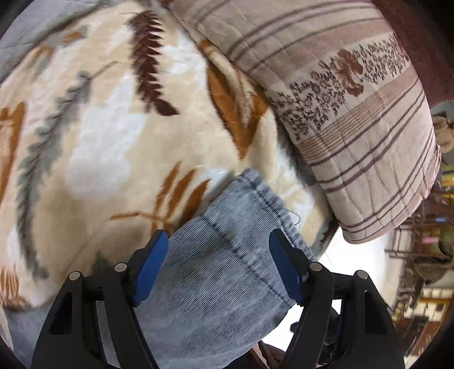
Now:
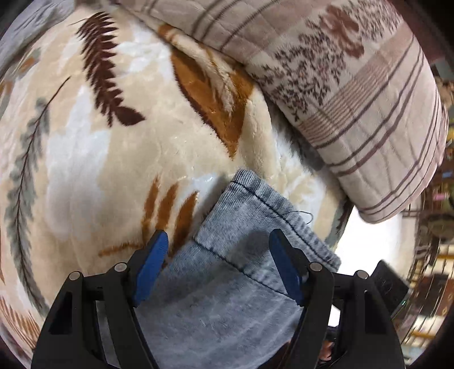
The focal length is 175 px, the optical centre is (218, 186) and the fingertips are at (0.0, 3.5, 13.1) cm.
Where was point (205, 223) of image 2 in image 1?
[213, 203]
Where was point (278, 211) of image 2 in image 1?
[272, 206]
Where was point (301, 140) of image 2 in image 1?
[299, 158]
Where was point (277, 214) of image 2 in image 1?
[271, 208]
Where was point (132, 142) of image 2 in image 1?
[164, 129]
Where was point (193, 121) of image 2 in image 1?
[216, 124]
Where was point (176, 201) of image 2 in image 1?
[191, 183]
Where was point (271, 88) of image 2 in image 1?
[282, 111]
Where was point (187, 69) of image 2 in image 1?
[218, 82]
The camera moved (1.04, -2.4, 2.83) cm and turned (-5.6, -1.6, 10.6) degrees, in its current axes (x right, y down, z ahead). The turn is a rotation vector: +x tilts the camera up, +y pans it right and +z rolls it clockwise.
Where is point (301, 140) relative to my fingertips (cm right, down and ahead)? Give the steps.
Same point in image 1: (299, 158)
Lens distortion: large, but it mostly cancels out here
With the camera's turn undone = (299, 158) rotated by (5.6, 1.6, -10.6) degrees = (299, 124)
Parallax in y = 124 − 140 = -16 px
Pixels from centre = 124 − 186 = -62 px
Depth = (focal length × move down − pixels from centre × move ahead) ÷ parallax = (175 × (-2.4) − (-62) × 2.83) ÷ (-16) = (-420 − (-175.46)) ÷ (-16) = -244.54 ÷ (-16) = 15.3 cm
Right of the camera ≈ 8.1 cm
Down from the camera ≈ -4.5 cm
From the fingertips = (right, down, depth) − fingertips = (8.1, -4.5, 15.3) − (0.0, 3.5, 13.1) = (8.1, -8.0, 2.2) cm
Between the fingers? no
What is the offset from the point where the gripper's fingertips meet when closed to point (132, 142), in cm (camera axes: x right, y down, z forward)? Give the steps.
Same point in image 1: (164, 129)
Lens distortion: too large to triangulate
Depth ≈ 12.3 cm
Right of the camera ≈ -6.8 cm
Down from the camera ≈ -3.5 cm
From the fingertips = (right, down, depth) − fingertips = (-6.8, -3.5, 12.3) − (0.0, 3.5, 13.1) = (-6.8, -7.0, -0.8) cm
Between the fingers? no
